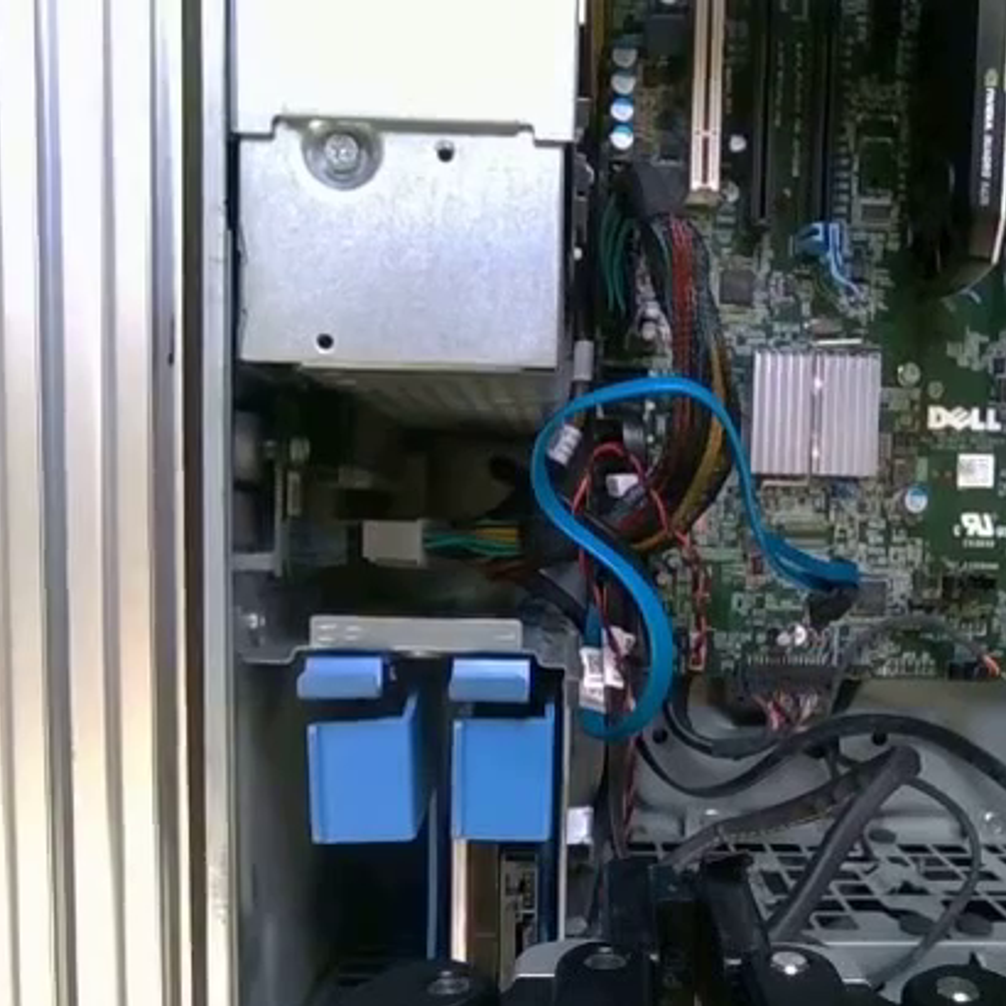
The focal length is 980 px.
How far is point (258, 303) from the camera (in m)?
0.19
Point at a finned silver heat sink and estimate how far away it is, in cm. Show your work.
Position in the image: (815, 410)
Opposite edges: (815, 347), (815, 477)
Size in the image = 477 − 347 = 130 px
Actual size ≈ 4.4 cm
Distance = focal length × actual size / size in the image = 980 × 4.4 / 130 = 33.2 cm
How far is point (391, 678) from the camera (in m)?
0.21
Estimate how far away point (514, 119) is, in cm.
18.6
